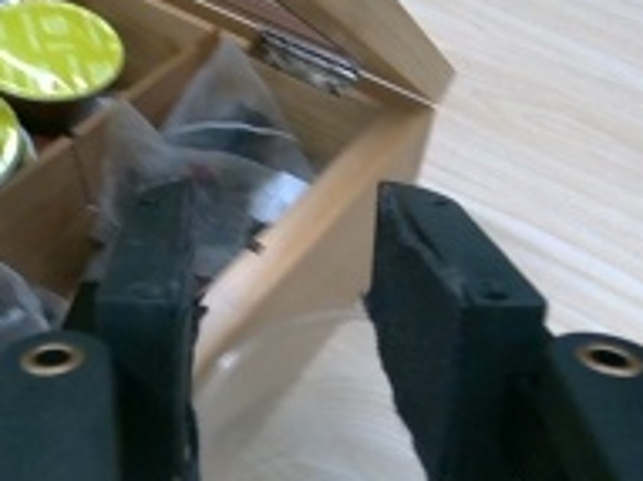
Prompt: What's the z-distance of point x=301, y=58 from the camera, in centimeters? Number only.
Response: 23.8

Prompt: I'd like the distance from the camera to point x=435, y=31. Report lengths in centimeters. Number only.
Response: 39.2

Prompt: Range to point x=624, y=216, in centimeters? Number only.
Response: 31.8

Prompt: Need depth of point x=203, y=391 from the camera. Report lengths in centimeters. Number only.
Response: 18.2

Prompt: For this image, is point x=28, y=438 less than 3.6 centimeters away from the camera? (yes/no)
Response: no

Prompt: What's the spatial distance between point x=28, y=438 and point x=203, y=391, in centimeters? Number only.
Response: 12.7

